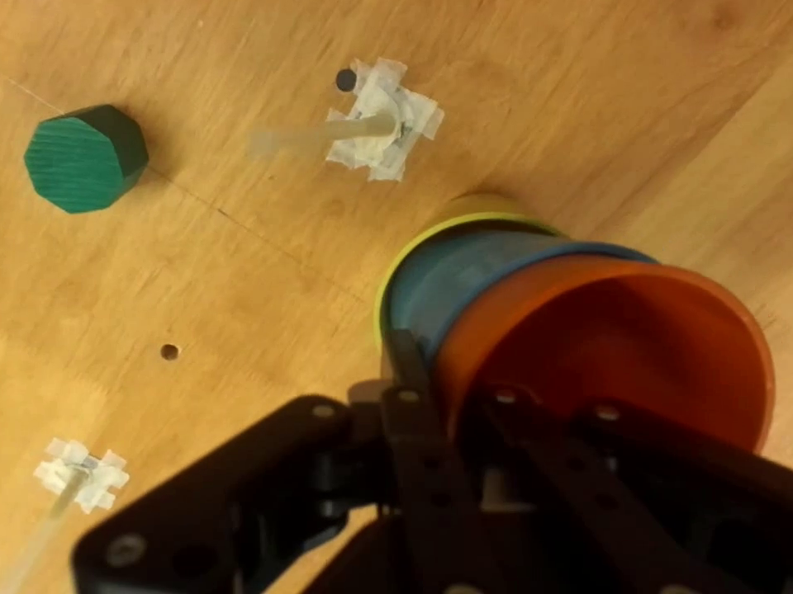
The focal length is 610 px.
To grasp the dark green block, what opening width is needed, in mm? 49
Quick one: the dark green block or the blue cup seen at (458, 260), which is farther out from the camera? dark green block
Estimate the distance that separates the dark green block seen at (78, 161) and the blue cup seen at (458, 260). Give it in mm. 151
